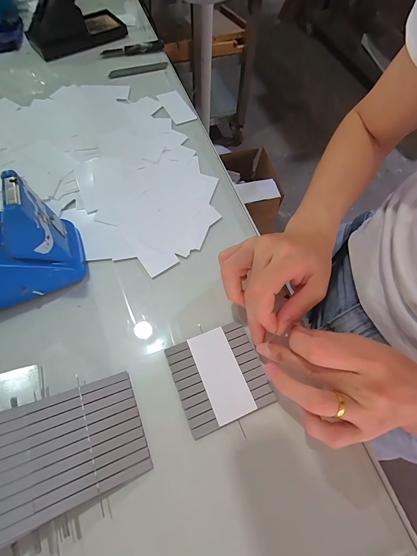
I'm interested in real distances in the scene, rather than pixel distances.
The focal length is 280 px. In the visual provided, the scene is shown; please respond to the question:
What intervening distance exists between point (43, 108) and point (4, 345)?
1.123 feet

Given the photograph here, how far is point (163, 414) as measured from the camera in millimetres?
240

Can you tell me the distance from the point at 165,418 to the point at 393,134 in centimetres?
39.2

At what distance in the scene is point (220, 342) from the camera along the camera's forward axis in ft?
0.871

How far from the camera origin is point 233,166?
1.158 m

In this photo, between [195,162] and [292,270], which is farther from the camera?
[195,162]

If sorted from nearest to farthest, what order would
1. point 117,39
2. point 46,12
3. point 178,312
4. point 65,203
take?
point 178,312, point 65,203, point 46,12, point 117,39

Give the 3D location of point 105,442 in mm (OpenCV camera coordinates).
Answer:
(-81, 128, 225)

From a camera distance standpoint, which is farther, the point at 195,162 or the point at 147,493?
the point at 195,162

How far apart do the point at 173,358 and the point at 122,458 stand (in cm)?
8.3

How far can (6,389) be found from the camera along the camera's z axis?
0.247 m

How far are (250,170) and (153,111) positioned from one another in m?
0.869

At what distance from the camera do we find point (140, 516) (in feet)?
0.694

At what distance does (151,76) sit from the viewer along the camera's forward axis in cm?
45.6

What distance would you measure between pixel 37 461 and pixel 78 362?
77 mm

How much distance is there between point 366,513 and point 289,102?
2.098 metres

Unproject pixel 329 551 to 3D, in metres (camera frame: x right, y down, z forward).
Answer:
(0.087, 0.196, 0.205)

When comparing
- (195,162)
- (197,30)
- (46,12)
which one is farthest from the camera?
(197,30)

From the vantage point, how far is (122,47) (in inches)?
19.15

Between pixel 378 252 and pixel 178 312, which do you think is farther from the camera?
pixel 378 252

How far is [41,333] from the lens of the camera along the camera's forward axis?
0.894 feet

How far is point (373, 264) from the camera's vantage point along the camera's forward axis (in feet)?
1.110

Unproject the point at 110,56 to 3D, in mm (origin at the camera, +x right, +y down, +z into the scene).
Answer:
(-170, -385, 478)
